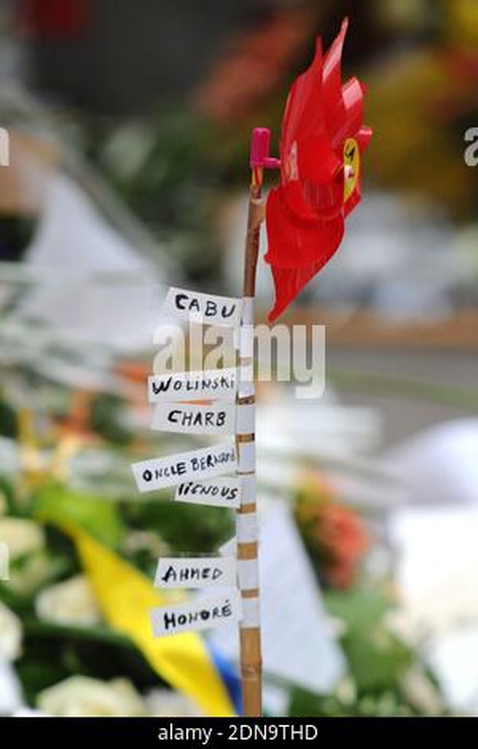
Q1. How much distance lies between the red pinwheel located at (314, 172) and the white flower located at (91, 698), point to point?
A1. ~0.430 m.

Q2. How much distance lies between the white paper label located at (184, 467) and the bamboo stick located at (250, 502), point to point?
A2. ~0.044 m.

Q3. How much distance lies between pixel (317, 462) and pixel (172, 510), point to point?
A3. ~0.325 m.

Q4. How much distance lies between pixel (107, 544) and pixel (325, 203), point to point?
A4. ~0.514 m.

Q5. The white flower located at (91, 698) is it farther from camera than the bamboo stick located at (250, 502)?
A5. Yes.

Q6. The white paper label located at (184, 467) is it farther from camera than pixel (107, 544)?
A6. No.

